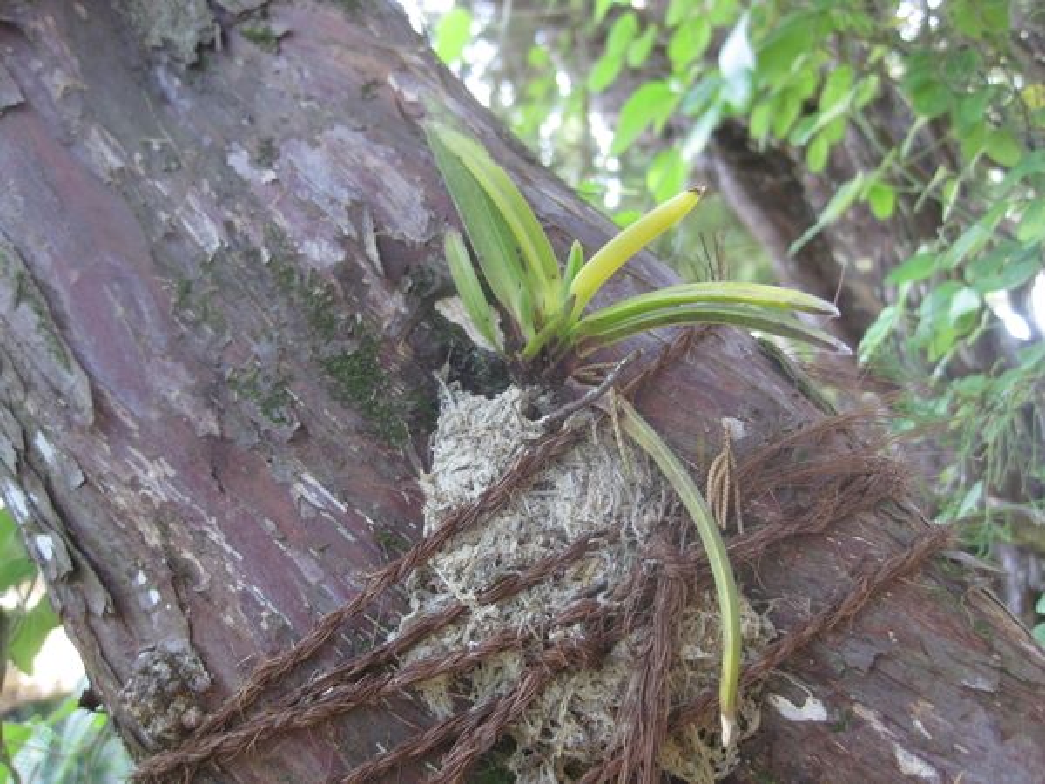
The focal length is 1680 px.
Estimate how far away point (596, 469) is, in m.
0.45
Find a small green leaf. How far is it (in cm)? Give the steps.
Position in the image: (709, 551)
Endpoints: (622, 398), (730, 743)
Apparent size = √((730 - 622)² + (743 - 398)²) = 362 px
Actual size ≈ 9.2 cm
Depth = focal length × actual size / apparent size = 1680 × 9.2 / 362 = 42.7 cm
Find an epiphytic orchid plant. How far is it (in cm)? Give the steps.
Position in the image: (584, 331)
Endpoints: (448, 128), (735, 734)
Apparent size = √((735 - 448)² + (734 - 128)²) = 671 px
Actual size ≈ 18.0 cm
Depth = focal length × actual size / apparent size = 1680 × 18.0 / 671 = 45.1 cm
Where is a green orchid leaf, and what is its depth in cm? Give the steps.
Position in the image: (704, 317)
Endpoints: (572, 331), (836, 338)
Apparent size = √((836 - 572)² + (338 - 331)²) = 264 px
Actual size ≈ 7.1 cm
Depth = focal length × actual size / apparent size = 1680 × 7.1 / 264 = 45.2 cm
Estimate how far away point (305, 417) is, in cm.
46.2
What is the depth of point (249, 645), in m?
0.44
